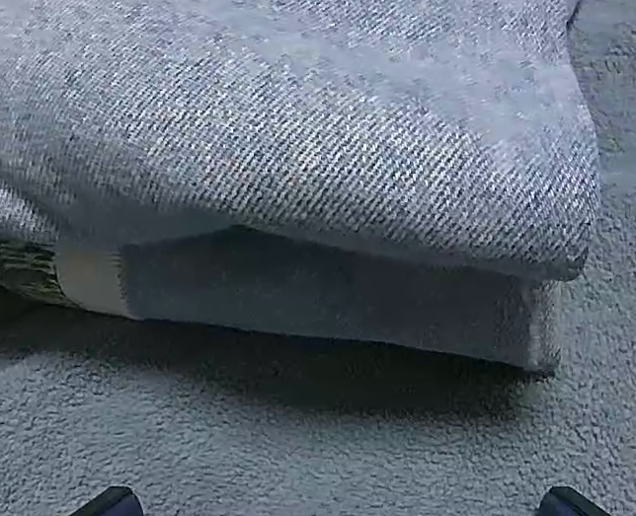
### What is the direct line distance between the spot at 347,120 and the spot at 155,114? Report lengths in cm. A rough figure will do. Leave out the unit.
3

### i need the depth for the spot at 462,175
Report lengths in cm. A rough figure will do. Leave out the unit.
12

### I'd like the distance from the camera to the spot at 404,309. Report lengths in cm. A rough figure will do. Leave out the unit.
15

